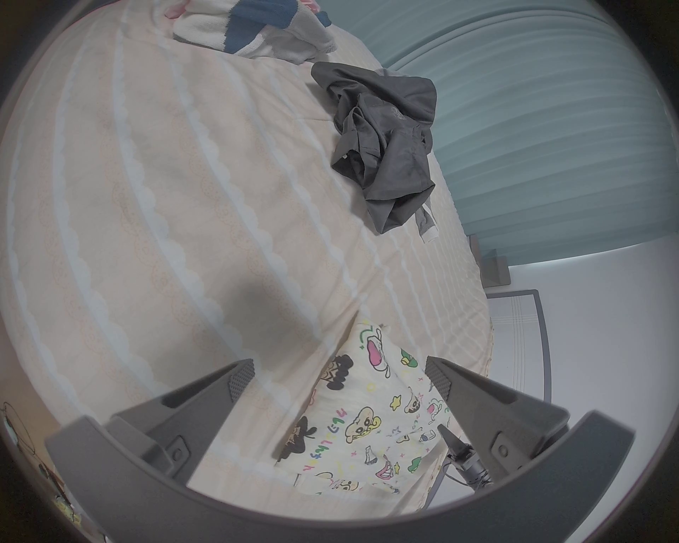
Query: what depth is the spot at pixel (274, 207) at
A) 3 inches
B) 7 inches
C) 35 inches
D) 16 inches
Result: B
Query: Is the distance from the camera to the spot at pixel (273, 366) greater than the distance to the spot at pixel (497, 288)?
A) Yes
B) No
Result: B
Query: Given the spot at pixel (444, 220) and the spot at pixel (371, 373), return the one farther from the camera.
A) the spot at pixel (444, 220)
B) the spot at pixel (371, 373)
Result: A
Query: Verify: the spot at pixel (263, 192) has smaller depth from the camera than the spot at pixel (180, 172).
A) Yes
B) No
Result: B
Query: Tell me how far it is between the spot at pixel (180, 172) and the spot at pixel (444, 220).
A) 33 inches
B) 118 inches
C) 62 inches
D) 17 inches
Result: A
